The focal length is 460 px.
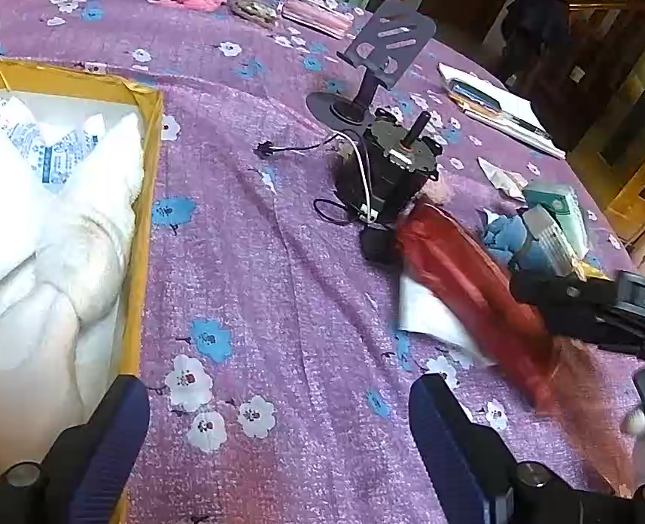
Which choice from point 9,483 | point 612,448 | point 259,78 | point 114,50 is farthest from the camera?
point 259,78

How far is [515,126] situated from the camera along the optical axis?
614 mm

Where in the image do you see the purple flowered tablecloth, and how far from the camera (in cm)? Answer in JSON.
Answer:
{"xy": [272, 294], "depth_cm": 24.7}

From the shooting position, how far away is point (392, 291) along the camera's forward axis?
0.289 meters

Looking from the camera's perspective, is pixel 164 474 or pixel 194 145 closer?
pixel 164 474

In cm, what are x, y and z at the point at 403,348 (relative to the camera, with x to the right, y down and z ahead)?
(4.6, 4.9, 26.0)

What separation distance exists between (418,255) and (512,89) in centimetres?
336.7

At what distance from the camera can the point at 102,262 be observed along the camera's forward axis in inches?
6.42

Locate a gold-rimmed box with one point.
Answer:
(151, 189)

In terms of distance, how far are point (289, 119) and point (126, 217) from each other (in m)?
0.204

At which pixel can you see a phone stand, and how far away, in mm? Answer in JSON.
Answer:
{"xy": [388, 46], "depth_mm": 380}

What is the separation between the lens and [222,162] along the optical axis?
0.997 ft

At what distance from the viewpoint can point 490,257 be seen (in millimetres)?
288

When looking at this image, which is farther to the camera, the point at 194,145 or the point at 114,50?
the point at 114,50

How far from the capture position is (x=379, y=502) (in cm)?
19.1

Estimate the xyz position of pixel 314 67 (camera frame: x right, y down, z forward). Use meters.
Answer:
(-0.006, -0.212, 0.476)

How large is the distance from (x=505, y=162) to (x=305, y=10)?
1.073 ft

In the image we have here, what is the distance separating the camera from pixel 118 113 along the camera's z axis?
0.251 m

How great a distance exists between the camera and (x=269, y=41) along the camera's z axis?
1.561ft

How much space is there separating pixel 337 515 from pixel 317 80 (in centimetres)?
40.4
